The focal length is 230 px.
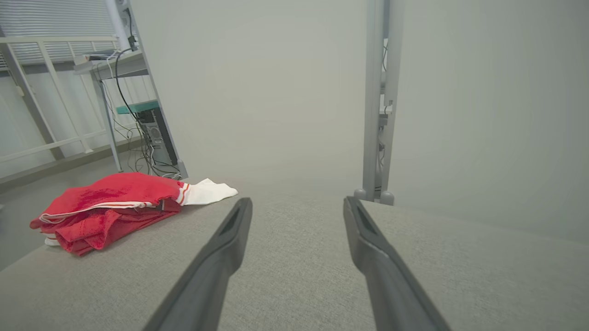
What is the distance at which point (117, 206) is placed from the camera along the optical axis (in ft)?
1.144

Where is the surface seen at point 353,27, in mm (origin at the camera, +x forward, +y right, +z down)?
(524, 139, -321)

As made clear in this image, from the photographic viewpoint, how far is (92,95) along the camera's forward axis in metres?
1.798

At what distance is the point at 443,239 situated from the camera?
0.954ft

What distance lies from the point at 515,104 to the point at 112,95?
1.982 m

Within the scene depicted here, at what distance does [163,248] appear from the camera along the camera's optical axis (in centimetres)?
31.7

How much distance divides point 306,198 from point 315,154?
0.305 m

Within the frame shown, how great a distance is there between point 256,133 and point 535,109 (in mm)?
716

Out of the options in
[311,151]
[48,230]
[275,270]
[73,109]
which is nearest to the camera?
[275,270]

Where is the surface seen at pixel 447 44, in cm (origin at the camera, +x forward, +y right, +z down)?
(44.7, 31.2, -24.5)

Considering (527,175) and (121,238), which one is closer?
(121,238)

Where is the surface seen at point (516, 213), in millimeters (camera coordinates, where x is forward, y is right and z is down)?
(489, 500, 107)

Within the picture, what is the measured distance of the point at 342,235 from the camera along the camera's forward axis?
310mm

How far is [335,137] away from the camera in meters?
0.656

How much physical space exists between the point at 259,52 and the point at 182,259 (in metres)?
0.602

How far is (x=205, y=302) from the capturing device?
0.062m

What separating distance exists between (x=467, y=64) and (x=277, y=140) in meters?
0.534

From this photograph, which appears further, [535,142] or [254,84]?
[254,84]

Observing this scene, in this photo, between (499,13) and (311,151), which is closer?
(499,13)

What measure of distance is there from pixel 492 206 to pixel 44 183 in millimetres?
2450

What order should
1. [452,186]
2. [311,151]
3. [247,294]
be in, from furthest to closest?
1. [311,151]
2. [452,186]
3. [247,294]

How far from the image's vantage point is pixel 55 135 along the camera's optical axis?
1652 millimetres

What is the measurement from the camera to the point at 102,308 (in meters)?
0.240
